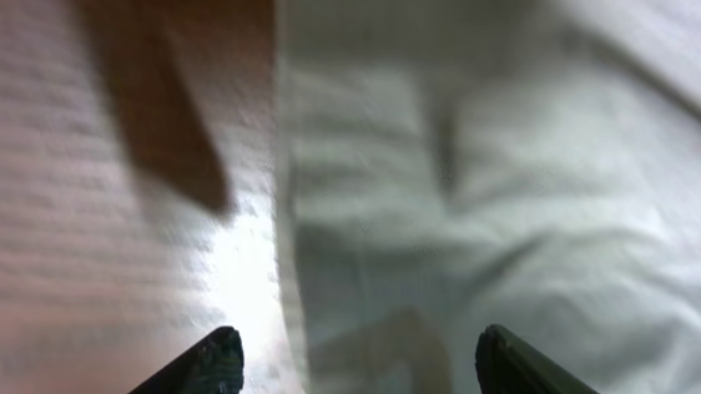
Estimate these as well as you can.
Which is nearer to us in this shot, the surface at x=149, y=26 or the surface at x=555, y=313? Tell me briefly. Closer: the surface at x=149, y=26
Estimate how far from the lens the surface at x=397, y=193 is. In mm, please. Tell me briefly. Roughly 123 mm from the viewpoint.
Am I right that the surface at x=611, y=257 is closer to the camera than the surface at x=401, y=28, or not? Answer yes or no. no
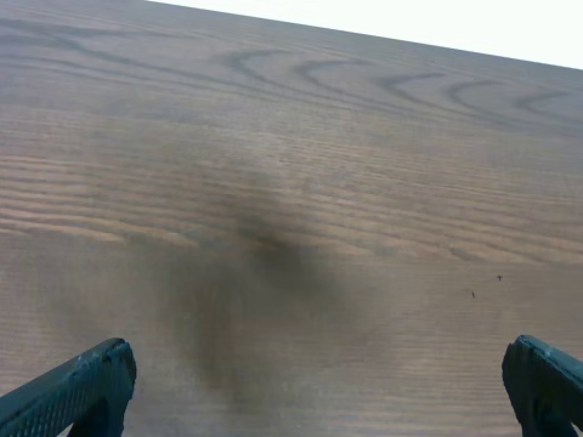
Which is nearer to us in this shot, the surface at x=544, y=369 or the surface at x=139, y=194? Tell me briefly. Closer: the surface at x=544, y=369
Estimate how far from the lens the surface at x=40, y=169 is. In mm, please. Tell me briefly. Roughly 372 mm from the viewpoint.
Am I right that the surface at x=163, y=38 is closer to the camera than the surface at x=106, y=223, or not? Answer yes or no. no
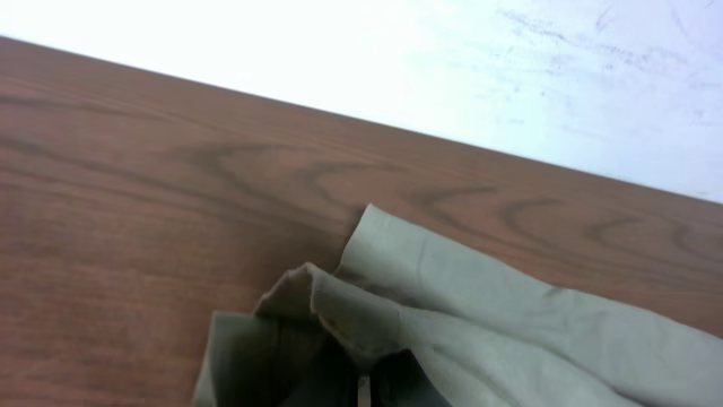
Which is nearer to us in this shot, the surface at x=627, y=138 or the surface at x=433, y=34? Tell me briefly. Closer: the surface at x=433, y=34
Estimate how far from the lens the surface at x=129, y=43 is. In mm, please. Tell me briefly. Roughly 330 mm from the viewpoint.
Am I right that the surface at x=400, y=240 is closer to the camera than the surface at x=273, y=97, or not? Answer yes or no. yes
